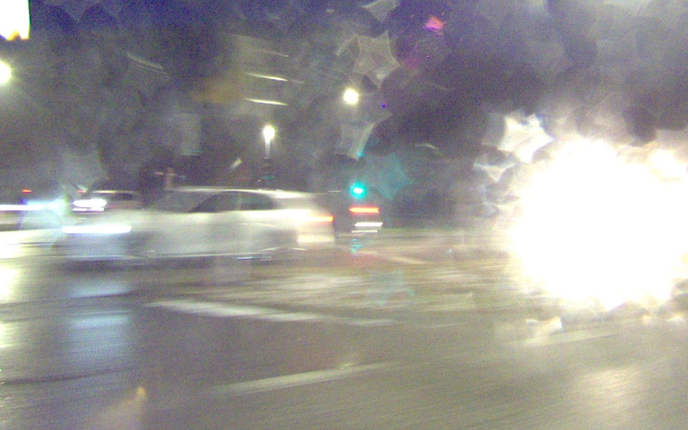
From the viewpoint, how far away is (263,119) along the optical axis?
7.72 m

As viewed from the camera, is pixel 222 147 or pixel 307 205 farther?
pixel 307 205

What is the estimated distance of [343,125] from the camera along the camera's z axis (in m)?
41.5

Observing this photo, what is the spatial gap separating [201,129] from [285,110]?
139cm

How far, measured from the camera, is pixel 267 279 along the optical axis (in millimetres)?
8059

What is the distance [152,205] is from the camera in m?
9.94

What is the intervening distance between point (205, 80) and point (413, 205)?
69795mm

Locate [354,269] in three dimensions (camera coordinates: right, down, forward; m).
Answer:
(0.14, 0.83, 9.08)

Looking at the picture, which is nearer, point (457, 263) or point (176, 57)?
point (176, 57)

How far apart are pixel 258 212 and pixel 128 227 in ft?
7.80

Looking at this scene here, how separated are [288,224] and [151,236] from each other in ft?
8.50

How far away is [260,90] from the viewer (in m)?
7.42

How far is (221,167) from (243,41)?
1.70 m

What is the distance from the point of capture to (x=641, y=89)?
10.6 meters

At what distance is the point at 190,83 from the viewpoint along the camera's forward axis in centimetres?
798

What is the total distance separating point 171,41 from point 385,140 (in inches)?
1350

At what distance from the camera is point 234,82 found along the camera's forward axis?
7.53m

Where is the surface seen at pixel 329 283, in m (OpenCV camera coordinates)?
(-0.21, 0.91, 7.96)

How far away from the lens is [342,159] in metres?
41.7

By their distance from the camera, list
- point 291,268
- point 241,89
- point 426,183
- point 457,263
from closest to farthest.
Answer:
point 241,89
point 291,268
point 457,263
point 426,183

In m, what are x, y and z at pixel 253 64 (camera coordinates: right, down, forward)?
(-1.25, -1.99, 7.64)

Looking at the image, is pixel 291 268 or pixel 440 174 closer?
pixel 291 268

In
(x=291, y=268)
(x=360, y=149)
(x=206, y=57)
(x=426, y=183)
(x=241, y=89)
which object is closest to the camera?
(x=241, y=89)
